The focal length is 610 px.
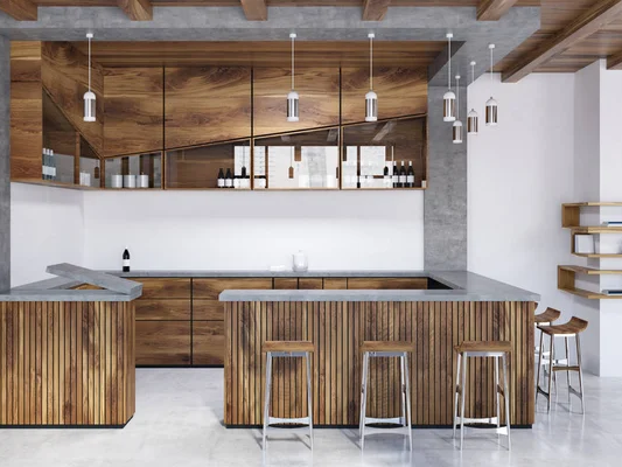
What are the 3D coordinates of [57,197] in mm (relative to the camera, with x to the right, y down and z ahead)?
(-2472, -347, 5945)

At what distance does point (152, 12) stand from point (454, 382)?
346cm

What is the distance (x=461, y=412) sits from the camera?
13.5 ft

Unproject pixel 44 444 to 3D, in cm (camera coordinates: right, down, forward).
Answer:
(-178, 141, 408)

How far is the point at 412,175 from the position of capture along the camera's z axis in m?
6.54

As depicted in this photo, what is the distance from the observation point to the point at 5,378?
14.5 feet

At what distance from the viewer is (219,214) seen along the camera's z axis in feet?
22.3

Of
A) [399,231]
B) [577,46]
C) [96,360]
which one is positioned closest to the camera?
[96,360]

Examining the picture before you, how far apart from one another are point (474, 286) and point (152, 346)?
3348mm

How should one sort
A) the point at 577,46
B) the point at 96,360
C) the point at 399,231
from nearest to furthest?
the point at 96,360 → the point at 577,46 → the point at 399,231

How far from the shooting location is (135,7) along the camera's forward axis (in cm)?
416

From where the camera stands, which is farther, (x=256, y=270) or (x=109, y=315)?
(x=256, y=270)

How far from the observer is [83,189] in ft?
20.7

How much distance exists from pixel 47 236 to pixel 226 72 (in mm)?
2439

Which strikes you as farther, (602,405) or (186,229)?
(186,229)

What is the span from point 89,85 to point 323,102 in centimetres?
232

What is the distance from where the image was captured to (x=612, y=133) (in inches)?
241

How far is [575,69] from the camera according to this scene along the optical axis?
6.46 meters

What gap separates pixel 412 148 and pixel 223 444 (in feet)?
12.4

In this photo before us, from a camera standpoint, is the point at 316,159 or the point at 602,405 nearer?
the point at 602,405

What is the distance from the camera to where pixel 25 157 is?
4.76 m

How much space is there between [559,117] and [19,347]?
568cm

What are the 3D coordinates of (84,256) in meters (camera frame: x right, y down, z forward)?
(-2.51, 0.25, 6.75)
